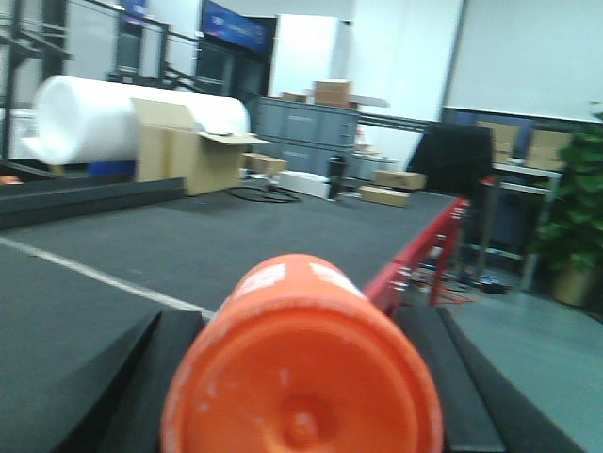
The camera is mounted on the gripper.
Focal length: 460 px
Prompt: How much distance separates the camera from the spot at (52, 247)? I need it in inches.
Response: The camera is separated from the spot at (52, 247) by 43.0 in.

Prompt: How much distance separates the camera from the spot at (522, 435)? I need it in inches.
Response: The camera is separated from the spot at (522, 435) by 2.9 in.

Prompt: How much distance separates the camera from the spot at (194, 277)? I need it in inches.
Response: The camera is separated from the spot at (194, 277) by 39.6 in.

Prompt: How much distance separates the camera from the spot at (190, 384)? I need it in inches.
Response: The camera is separated from the spot at (190, 384) by 3.2 in.

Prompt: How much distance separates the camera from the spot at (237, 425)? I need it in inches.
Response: The camera is separated from the spot at (237, 425) by 3.3 in.

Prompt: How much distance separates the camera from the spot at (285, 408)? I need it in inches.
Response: The camera is separated from the spot at (285, 408) by 3.3 in.

